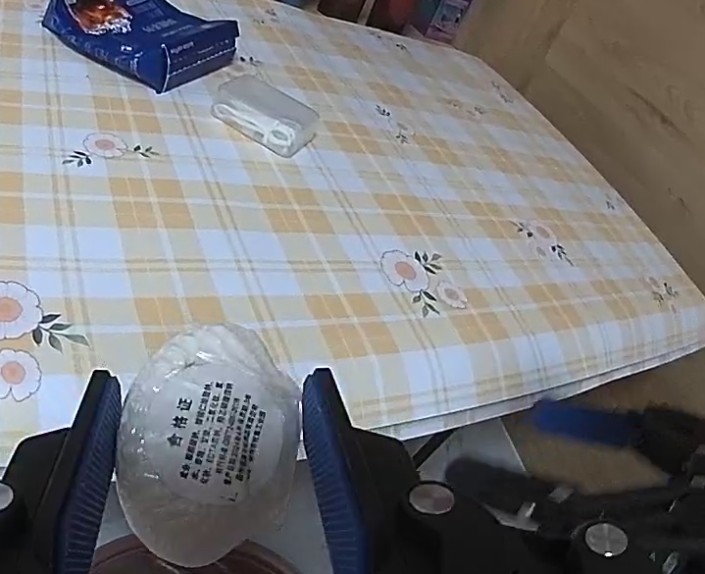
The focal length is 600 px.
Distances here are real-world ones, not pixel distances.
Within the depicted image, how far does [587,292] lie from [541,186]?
174 mm

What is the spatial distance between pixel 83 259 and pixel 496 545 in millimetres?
291

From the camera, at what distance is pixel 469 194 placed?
0.56 m

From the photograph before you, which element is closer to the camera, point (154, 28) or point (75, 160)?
point (75, 160)

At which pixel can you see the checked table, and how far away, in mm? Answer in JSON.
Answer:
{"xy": [36, 185], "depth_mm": 330}

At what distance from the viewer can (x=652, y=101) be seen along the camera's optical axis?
0.83m

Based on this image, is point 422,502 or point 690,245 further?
point 690,245

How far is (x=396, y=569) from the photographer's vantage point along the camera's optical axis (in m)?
0.08

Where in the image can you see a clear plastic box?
(264, 114)

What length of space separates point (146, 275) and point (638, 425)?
0.27 meters

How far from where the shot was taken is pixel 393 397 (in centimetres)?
35.5

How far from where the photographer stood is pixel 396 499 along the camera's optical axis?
89 mm

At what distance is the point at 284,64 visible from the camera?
602 millimetres

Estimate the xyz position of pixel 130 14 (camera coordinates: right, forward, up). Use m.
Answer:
(-0.204, 0.508, 0.262)

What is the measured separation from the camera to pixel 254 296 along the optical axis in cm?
35.0

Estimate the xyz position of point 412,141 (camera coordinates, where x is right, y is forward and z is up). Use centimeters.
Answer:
(6.3, 59.4, 14.3)

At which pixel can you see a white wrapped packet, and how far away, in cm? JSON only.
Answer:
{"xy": [208, 450], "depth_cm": 11.4}

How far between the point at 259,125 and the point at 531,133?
1.513 ft

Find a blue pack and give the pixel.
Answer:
(139, 30)

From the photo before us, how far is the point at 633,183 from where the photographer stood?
2.884 feet

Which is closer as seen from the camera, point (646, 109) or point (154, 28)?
point (154, 28)
